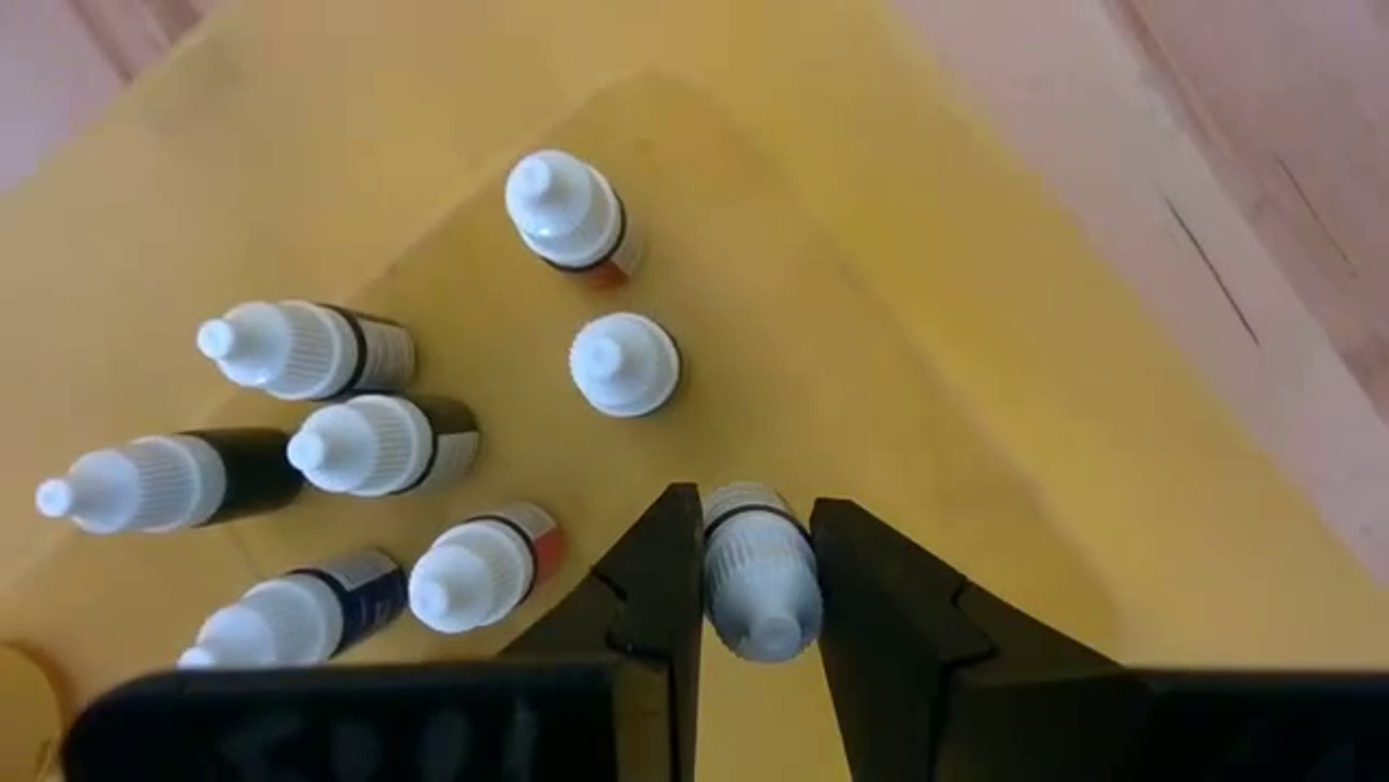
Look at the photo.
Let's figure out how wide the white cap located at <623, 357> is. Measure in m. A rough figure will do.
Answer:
0.02 m
